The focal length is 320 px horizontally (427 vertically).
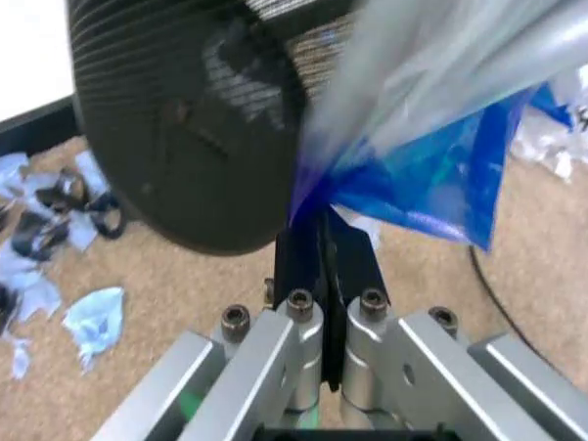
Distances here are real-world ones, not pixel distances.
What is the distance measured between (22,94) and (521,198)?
856 millimetres

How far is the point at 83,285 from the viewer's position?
0.372 m

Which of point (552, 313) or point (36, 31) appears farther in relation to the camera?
point (552, 313)

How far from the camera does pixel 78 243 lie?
38.3 centimetres

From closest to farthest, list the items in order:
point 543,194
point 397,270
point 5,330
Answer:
1. point 5,330
2. point 397,270
3. point 543,194

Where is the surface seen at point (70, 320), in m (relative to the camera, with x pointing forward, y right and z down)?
(0.356, -0.255, 0.085)

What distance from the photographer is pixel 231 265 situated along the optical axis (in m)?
0.437

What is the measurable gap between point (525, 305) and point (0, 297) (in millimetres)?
762

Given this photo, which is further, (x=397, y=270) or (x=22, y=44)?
(x=397, y=270)

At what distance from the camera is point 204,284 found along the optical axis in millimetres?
419

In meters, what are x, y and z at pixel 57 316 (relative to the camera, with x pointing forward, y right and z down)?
(0.353, -0.268, 0.081)

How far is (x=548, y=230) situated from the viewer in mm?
648

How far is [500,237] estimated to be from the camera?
0.606 meters

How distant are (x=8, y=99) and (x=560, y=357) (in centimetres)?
84.4

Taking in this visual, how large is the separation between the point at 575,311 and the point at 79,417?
782 millimetres

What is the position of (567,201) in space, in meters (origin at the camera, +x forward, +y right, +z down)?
(0.696, 0.597, -0.030)

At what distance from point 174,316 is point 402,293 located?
341mm

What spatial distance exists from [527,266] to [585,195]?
0.276m

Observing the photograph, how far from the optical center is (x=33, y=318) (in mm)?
345

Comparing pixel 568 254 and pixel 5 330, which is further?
pixel 568 254

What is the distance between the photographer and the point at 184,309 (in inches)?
15.76

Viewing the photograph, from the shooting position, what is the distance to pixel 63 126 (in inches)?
16.29

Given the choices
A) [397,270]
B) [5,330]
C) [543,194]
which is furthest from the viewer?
[543,194]
